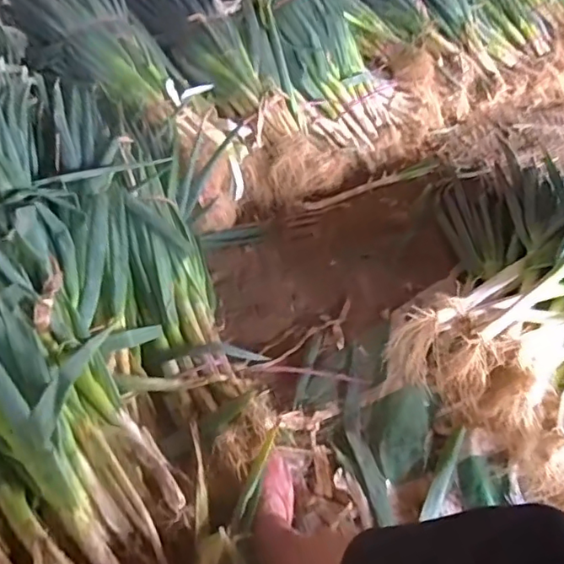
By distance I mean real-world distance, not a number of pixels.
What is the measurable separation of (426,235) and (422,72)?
2.463 ft

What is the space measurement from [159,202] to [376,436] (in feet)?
2.161

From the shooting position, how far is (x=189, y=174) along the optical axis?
131.7cm

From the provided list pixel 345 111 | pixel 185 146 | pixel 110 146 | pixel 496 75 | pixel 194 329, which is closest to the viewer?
pixel 194 329

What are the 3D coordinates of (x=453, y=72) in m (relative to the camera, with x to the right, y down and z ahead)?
(0.636, -0.780, 2.021)

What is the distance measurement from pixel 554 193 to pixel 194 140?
0.939 meters

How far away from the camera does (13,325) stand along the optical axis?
2.576 feet

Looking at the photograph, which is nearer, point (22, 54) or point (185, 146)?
point (185, 146)

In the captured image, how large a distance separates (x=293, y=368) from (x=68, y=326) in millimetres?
419

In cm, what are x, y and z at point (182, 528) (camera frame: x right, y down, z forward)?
(-13.7, 34.1, 77.9)

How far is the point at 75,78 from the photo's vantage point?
143.7 centimetres

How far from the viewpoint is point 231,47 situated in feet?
5.258

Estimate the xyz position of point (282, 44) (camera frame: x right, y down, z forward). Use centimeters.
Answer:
(0.1, -73.4, 170.2)

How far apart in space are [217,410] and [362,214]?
2.730 feet

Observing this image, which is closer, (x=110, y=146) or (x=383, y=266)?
(x=110, y=146)

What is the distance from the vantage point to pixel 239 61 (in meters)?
1.584

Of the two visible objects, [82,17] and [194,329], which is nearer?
[194,329]

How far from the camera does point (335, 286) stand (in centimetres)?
130.9

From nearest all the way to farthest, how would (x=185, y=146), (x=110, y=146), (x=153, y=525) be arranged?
(x=153, y=525) → (x=110, y=146) → (x=185, y=146)

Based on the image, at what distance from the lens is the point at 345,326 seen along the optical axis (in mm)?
1201

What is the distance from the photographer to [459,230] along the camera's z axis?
1.452 metres

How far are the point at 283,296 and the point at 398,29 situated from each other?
134.6 cm

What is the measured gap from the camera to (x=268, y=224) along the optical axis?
1.493m
